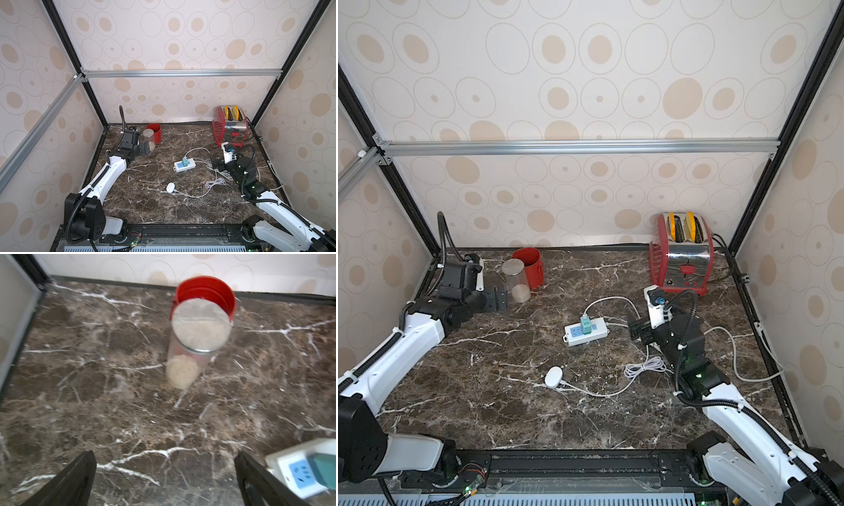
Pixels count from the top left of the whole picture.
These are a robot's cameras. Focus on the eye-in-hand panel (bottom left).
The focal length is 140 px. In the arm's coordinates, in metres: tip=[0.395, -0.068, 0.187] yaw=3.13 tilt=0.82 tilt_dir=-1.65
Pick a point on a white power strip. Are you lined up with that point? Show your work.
White power strip: pixel (288, 457)
Going straight down, the gripper lands at: (156, 443)
Error right in the picture ≈ 0.222 m
Error up in the picture ≈ -0.020 m
Picture right, in the arm's axes = (cos(yaw), sin(yaw)) = (cos(3.13), sin(3.13)) = (-1.000, 0.012)
Picture up, in the arm's axes = (-sin(yaw), cos(yaw)) = (-0.012, -1.000)
Move = error right × picture right + error up × picture up = 0.222 × (-1.000, 0.012) + (-0.020) × (-0.012, -1.000) = (-0.222, 0.023) m
Goal = tip + move = (0.395, -0.068) + (-0.222, 0.023) = (0.173, -0.045) m
Distance to move = √((-0.222)² + 0.023²) = 0.223 m
Lined up (within 0.02 m)? 0.223 ≥ 0.02, so no
